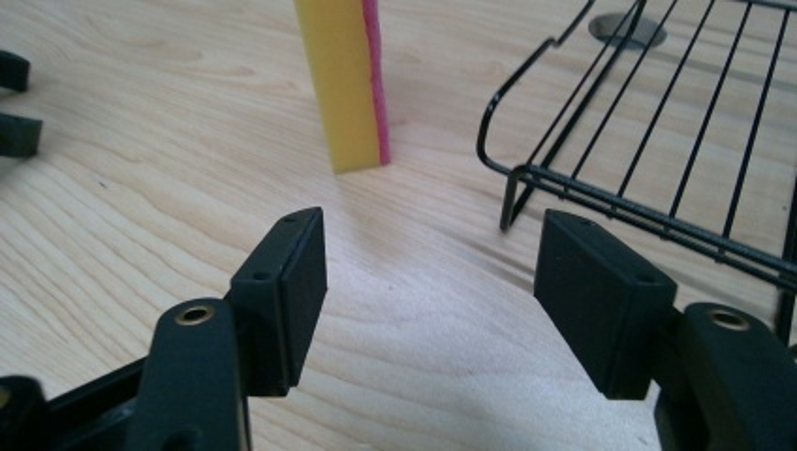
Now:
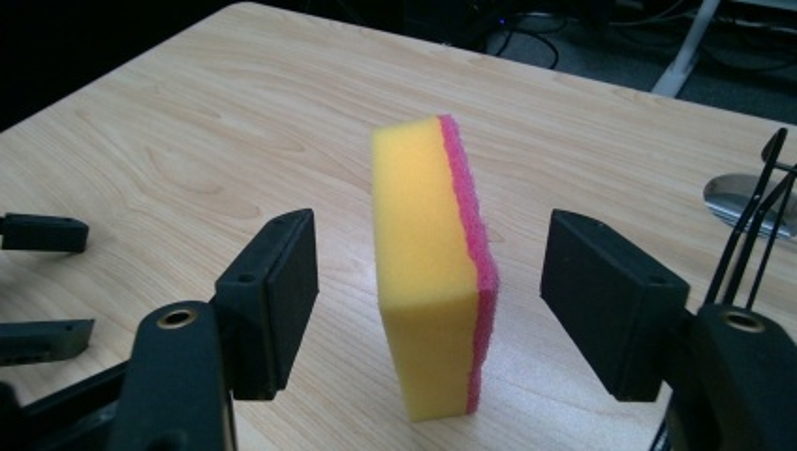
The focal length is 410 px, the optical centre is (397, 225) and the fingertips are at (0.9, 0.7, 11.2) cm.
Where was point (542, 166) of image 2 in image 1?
[457, 14]
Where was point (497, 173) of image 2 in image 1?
[418, 20]
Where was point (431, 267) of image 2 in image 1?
out of view
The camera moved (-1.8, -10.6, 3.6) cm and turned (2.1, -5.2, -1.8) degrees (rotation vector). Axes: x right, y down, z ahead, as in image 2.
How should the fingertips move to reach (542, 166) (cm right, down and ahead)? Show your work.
Same point in image 1: (457, 14)
Lens distortion: small
Corrected for the turn = (457, 14) rotated by (-2.1, 5.2, 1.8) degrees = (501, 32)
Shift in y = 32 - 166 = -134 px
Pixels from centre = 32 - 225 = -193 px
Depth = (focal length * move down - pixels from centre * move ahead) / shift = (410 * (-10.6) - (-193) * 3.6) / (-134) = (-4346 - (-694.8)) / (-134) = -3651.2 / (-134) = 27.2 cm
Right of the camera = (x - centre x) * depth / focal length = (542 - 397) * 27.2 / 410 = 9.6 cm
Down from the camera = (y - centre y) * depth / focal length = (166 - 225) * 27.2 / 410 = -3.9 cm
Offset = (right, down, depth) - fingertips = (9.6, -3.9, 27.2) - (0.9, 0.7, 11.2) = (8.7, -4.6, 16.0) cm
Between the fingers? no
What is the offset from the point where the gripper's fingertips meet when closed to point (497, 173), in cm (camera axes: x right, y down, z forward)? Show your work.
Same point in image 1: (418, 20)
Lens distortion: small
Corrected for the turn = (418, 20) rotated by (-2.1, 5.2, 1.8) degrees = (461, 38)
Shift in y = 38 - 173 = -135 px
Pixels from centre = 38 - 225 = -187 px
Depth = (focal length * move down - pixels from centre * move ahead) / shift = (410 * (-10.6) - (-187) * 3.6) / (-135) = (-4346 - (-673.2)) / (-135) = -3672.8 / (-135) = 27.2 cm
Right of the camera = (x - centre x) * depth / focal length = (497 - 397) * 27.2 / 410 = 6.6 cm
Down from the camera = (y - centre y) * depth / focal length = (173 - 225) * 27.2 / 410 = -3.4 cm
Offset = (right, down, depth) - fingertips = (6.6, -3.4, 27.2) - (0.9, 0.7, 11.2) = (5.7, -4.1, 16.0) cm
Between the fingers? no
